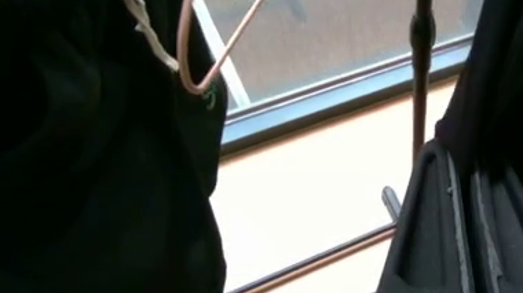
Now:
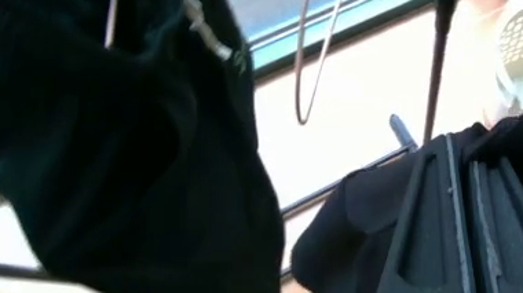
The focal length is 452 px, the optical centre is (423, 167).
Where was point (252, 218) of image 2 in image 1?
[182, 259]
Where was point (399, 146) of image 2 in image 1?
[391, 220]
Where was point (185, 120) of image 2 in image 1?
[71, 91]
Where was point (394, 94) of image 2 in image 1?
[389, 168]
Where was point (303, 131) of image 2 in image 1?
[290, 201]
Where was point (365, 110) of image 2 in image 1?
[358, 183]
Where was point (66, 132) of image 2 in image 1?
out of view
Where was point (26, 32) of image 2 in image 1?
out of view
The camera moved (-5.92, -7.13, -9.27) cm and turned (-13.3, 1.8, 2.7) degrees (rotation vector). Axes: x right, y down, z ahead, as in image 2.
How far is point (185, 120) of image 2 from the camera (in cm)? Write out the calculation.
Same point in image 1: (71, 91)
Lens distortion: small
Corrected for the turn = (71, 91) rotated by (13.3, -1.8, -2.7) degrees = (17, -8)
Disparity in x = 17 - 185 = -168 px
Pixels from centre = 17 - 423 = -406 px
Depth = (focal length × move right - pixels from centre × move ahead) / disparity = (452 × (-5.92) - (-406) × (-9.27)) / (-168) = (-2675.84 - 3763.62) / (-168) = -6439.46 / (-168) = 38.3 cm
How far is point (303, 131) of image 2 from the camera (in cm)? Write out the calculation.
Same point in image 1: (290, 201)
Lens distortion: small
Corrected for the turn = (290, 201) rotated by (13.3, -1.8, -2.7) degrees = (273, 102)
Disparity in x = 273 - 303 = -30 px
Pixels from centre = 273 - 423 = -150 px
Depth = (focal length × move right - pixels from centre × move ahead) / disparity = (452 × (-5.92) - (-150) × (-9.27)) / (-30) = (-2675.84 - 1390.5) / (-30) = -4066.34 / (-30) = 135.5 cm
